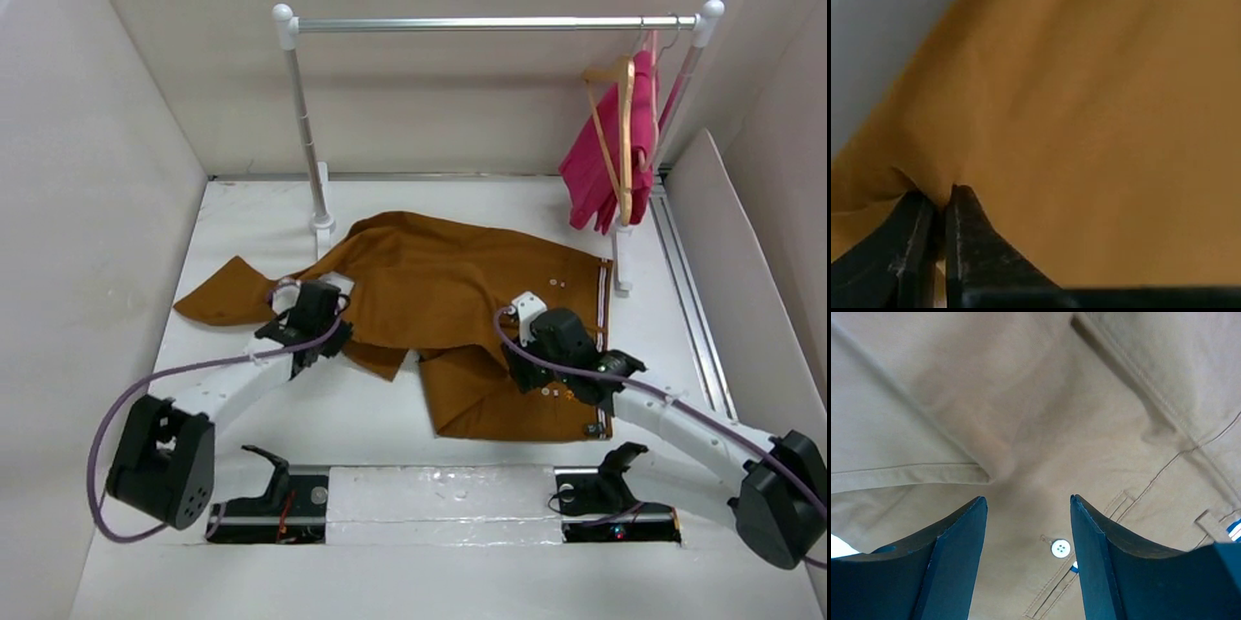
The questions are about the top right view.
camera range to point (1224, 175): 32cm
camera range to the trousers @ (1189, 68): 27cm
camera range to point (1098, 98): 24cm
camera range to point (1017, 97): 21cm
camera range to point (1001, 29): 19cm
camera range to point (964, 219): 11cm
